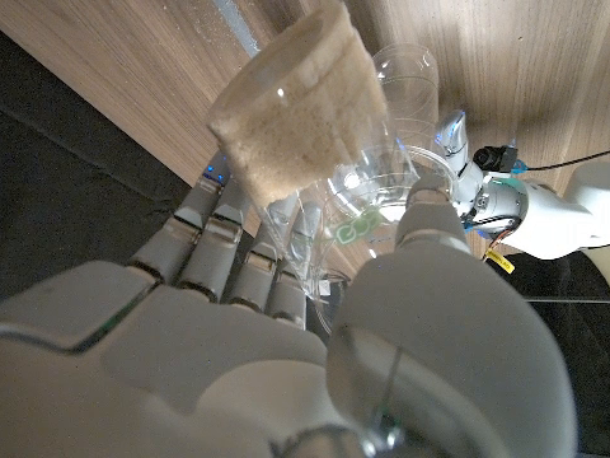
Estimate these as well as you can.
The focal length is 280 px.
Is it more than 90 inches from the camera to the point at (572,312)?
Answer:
no
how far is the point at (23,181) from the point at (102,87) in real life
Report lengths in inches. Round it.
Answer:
7 inches
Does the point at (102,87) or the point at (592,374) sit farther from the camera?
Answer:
the point at (592,374)
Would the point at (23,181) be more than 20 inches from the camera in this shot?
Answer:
no
